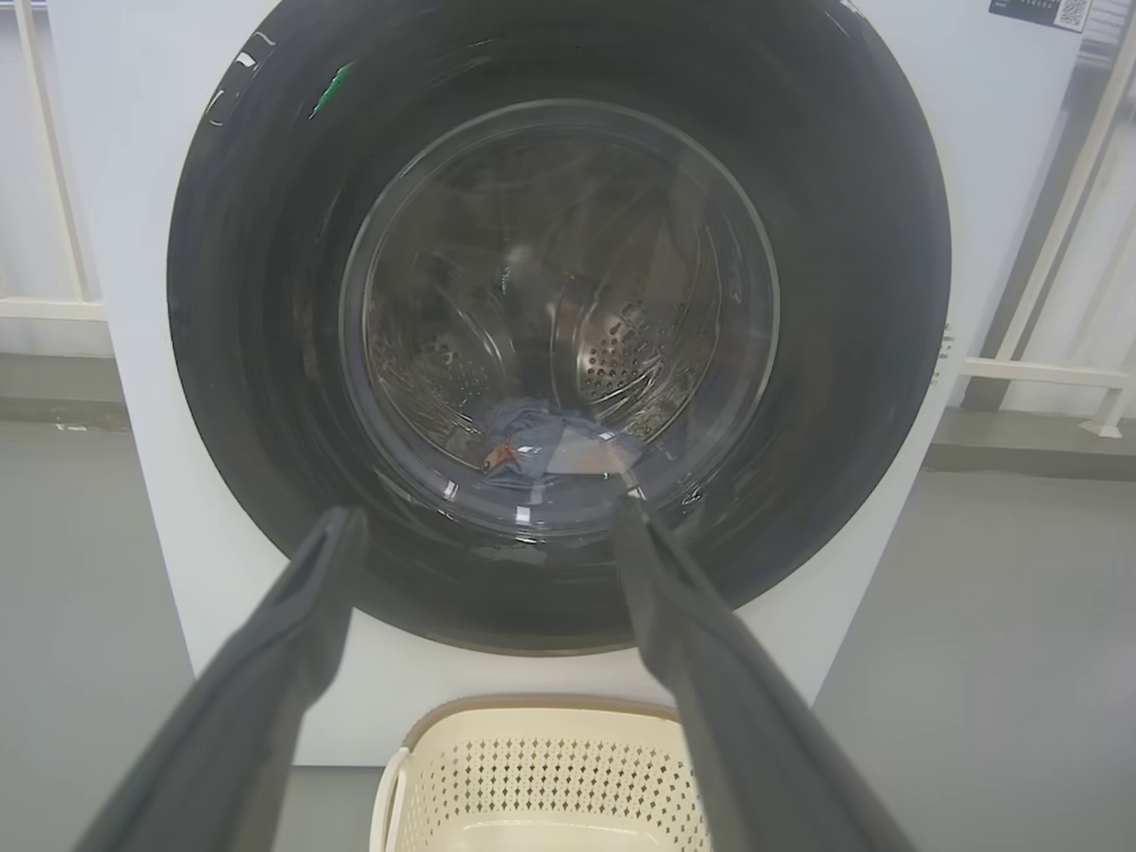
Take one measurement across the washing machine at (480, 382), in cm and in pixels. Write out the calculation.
Physical size: about 56.1 cm
Edges: (123, 382), (950, 382)
Size in pixels = 950 - 123 = 827 px
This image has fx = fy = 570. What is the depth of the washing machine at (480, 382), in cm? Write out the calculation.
Distance from the camera = focal length * physical size / size in pixels = 570 * 56.1 / 827 = 38.7 cm
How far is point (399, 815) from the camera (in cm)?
41.2
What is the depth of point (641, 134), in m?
0.326
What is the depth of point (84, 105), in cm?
29.5
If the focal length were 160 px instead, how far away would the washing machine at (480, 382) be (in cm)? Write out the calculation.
Distance from the camera = focal length * physical size / size in pixels = 160 * 56.1 / 827 = 10.9 cm
